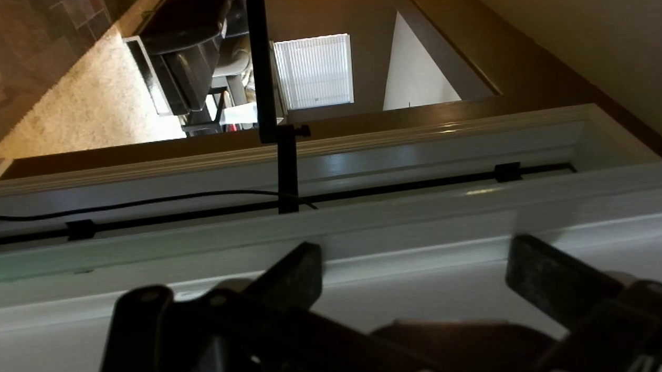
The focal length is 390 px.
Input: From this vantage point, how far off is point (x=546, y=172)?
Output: 1.418 m
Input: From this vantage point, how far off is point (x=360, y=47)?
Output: 3.819 m
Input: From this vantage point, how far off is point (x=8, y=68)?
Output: 1.786 m
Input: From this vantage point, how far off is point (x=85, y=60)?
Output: 2.353 m
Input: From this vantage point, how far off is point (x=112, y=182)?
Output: 1.227 m
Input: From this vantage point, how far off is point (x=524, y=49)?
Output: 1.851 m
